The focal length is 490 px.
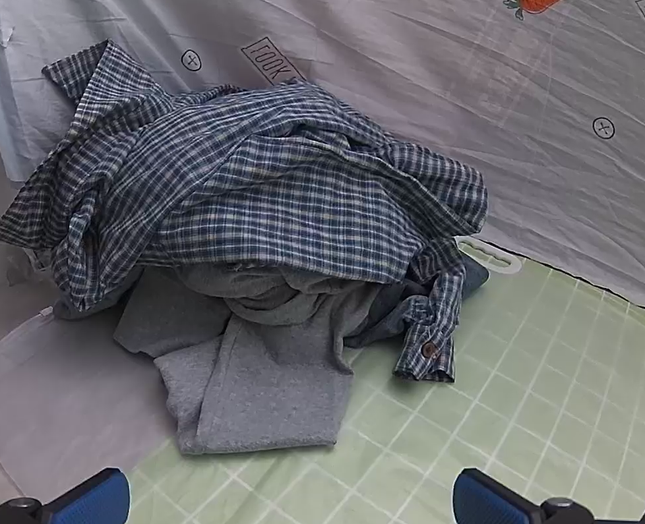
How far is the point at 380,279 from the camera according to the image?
16.14 inches

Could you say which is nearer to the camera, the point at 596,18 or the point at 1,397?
the point at 1,397

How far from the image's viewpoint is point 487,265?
59.0 centimetres

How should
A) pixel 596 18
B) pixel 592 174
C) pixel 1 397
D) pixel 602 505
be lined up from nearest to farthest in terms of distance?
1. pixel 602 505
2. pixel 1 397
3. pixel 596 18
4. pixel 592 174

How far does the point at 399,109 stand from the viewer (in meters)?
0.614

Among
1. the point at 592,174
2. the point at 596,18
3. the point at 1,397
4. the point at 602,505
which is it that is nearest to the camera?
the point at 602,505

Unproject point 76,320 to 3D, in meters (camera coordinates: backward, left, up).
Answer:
(-0.471, 0.256, -0.053)

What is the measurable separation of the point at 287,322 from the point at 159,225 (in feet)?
0.446

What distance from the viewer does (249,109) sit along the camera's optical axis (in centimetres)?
42.9

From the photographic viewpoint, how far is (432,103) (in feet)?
1.998

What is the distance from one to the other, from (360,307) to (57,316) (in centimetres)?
31.4

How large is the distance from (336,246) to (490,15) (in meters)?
0.390

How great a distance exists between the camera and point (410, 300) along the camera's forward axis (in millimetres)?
462

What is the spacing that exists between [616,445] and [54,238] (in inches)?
21.99

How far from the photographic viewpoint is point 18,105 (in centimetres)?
39.0

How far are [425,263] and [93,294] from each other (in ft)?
1.029

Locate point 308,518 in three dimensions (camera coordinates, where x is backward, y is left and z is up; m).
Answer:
(-0.323, 0.009, -0.184)

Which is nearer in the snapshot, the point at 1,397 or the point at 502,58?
the point at 1,397

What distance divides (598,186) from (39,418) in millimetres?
684

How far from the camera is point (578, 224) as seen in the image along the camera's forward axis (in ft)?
1.975

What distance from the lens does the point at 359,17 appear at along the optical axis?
555mm

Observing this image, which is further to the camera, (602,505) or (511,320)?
(511,320)

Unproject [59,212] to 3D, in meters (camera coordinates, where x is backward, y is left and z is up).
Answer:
(-0.387, 0.225, 0.052)
